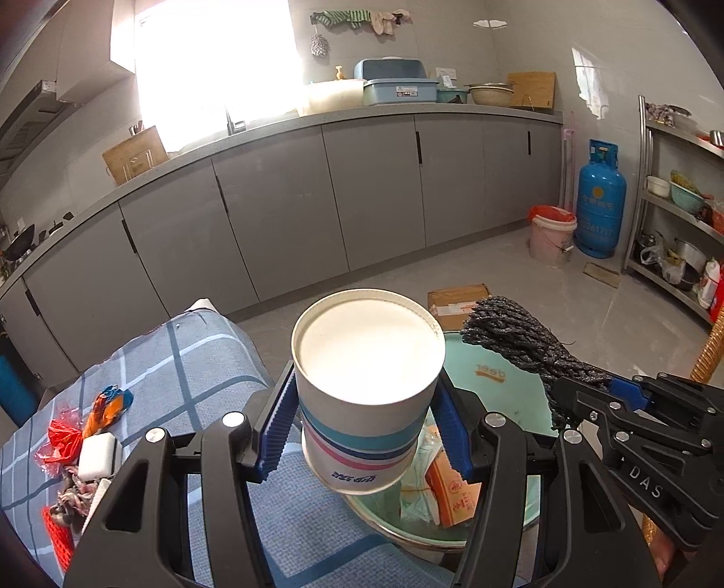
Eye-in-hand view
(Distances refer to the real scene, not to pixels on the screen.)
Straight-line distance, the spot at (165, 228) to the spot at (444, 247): 131.0 cm.
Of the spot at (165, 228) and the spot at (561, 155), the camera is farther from the spot at (561, 155).
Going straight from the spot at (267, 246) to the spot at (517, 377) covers 102.1 cm.
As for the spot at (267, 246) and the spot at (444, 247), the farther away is the spot at (444, 247).
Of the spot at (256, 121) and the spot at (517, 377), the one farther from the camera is the spot at (256, 121).
